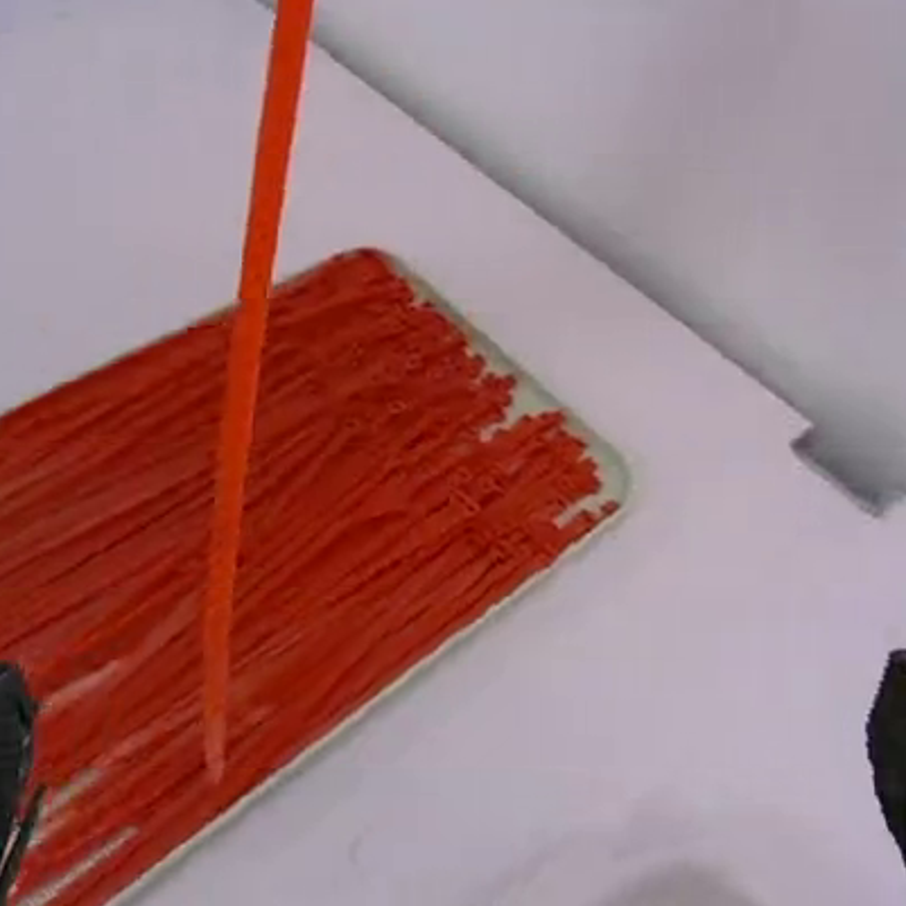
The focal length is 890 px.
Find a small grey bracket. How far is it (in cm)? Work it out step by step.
Location: (843, 466)
Opposite edges: (805, 434), (891, 503)
Span in the image = √((891 - 805)² + (503 - 434)²) = 110 px
Physical span ≈ 6.4 cm
Distance from the camera = focal length × physical span / span in the image = 890 × 6.4 / 110 = 51.8 cm
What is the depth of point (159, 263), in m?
0.593
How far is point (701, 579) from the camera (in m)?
0.478
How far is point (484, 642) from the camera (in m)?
0.442
